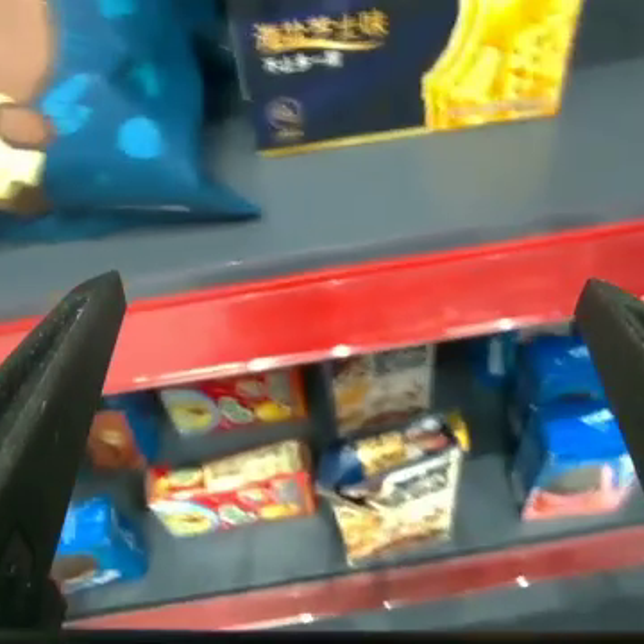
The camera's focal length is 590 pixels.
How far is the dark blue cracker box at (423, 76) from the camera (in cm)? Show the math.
True size ≈ 15.2 cm
Edges: (242, 76), (564, 76)
Apparent size = 564 − 242 = 322 px
Distance from the camera = focal length × true size / apparent size = 590 × 15.2 / 322 = 27.9 cm
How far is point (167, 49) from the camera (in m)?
0.234
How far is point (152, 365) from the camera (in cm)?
24.1
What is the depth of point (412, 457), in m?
0.425
